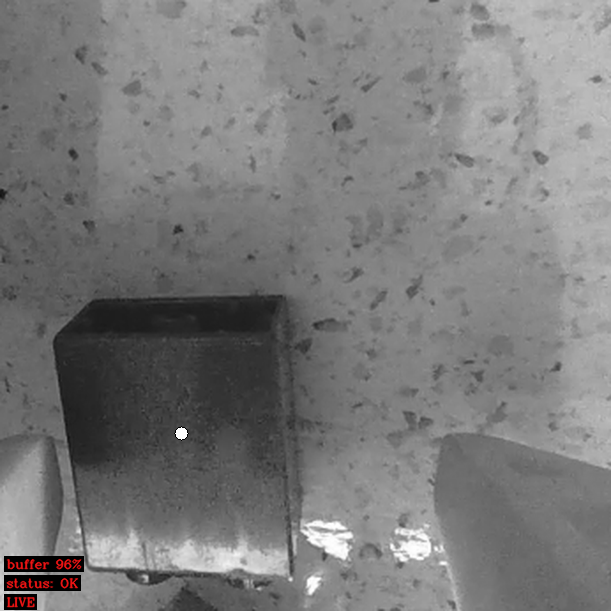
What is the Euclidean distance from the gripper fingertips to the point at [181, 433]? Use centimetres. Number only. 1.0
